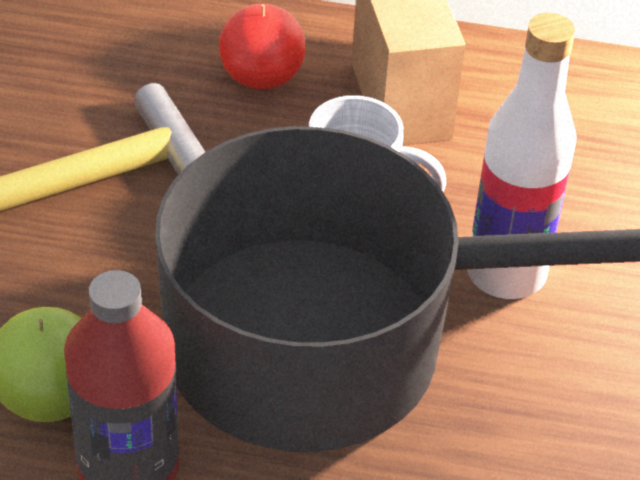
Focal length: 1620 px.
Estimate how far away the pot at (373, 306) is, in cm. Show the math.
Physical size ≈ 20.3 cm
Opposite edges: (325, 450), (421, 168)
Size in the image = √((421 − 325)² + (450 − 168)²) = 298 px
Distance from the camera = focal length × physical size / size in the image = 1620 × 20.3 / 298 = 110.4 cm
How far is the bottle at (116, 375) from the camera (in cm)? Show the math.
Physical size ≈ 6.5 cm
Opposite edges: (67, 377), (175, 373)
Size in the image = √((175 − 67)² + (377 − 373)²) = 108 px
Distance from the camera = focal length × physical size / size in the image = 1620 × 6.5 / 108 = 97.5 cm
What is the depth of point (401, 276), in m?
1.192
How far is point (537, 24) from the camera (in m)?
1.042
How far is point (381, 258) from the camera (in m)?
1.199
